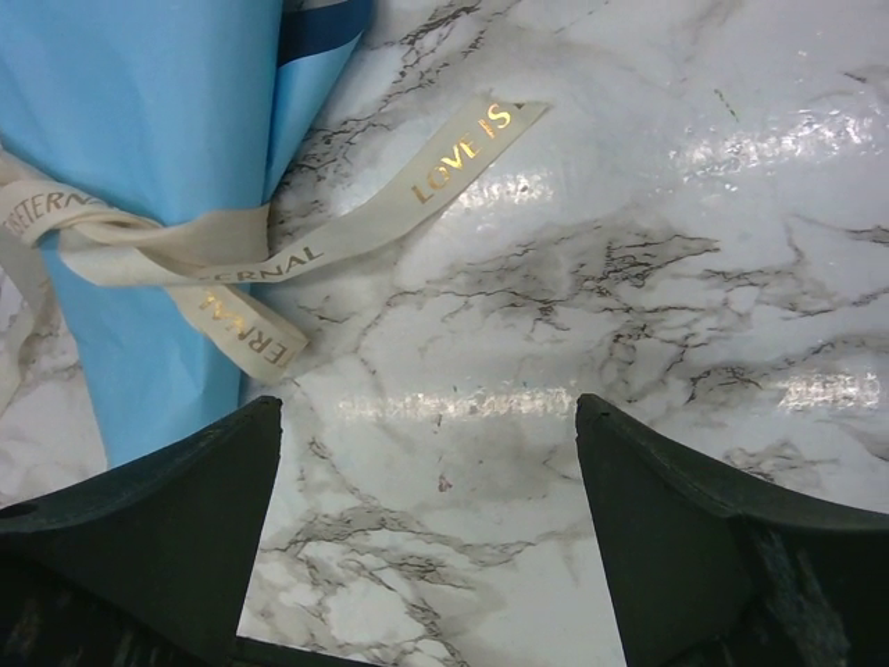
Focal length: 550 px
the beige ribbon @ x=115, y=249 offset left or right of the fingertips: 118 mm to the left.
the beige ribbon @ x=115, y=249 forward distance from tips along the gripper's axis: 76 mm.
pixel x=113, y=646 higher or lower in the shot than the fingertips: Lower.
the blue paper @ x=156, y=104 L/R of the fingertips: Left.
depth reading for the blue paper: 202 mm.
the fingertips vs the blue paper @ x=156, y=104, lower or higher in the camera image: Lower.
